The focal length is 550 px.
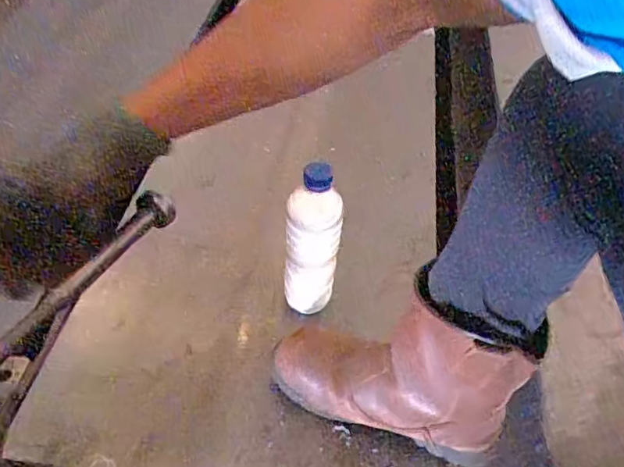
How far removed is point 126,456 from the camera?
22.96 inches

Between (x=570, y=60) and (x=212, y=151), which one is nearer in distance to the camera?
(x=570, y=60)

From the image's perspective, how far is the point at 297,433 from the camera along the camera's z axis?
62.4cm

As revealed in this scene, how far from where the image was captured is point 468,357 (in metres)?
0.468

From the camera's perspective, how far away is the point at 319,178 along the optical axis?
0.604 m

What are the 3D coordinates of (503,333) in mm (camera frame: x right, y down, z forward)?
(158, 82, 458)

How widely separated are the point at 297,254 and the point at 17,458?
354mm

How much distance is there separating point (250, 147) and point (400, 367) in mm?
267

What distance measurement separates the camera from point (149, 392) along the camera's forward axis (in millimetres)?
620

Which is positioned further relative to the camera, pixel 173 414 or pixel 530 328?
pixel 173 414

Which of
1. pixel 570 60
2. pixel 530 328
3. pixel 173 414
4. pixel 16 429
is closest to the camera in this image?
pixel 570 60

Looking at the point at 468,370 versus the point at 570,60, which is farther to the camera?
the point at 468,370

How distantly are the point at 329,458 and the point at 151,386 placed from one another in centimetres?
21.4

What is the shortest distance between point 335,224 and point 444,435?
0.251 meters

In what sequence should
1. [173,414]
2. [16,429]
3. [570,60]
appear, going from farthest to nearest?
[173,414]
[16,429]
[570,60]

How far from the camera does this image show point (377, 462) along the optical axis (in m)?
0.610

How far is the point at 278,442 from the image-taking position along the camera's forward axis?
0.617m

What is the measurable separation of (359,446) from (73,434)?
0.306m

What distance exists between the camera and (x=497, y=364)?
0.466 m

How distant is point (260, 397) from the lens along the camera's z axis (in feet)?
2.092

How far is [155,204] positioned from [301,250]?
23.3cm

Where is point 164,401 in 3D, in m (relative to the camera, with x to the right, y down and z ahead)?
(-0.165, 0.187, 0.619)

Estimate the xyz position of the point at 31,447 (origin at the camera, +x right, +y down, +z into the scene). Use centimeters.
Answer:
(-28.2, 21.5, 55.7)
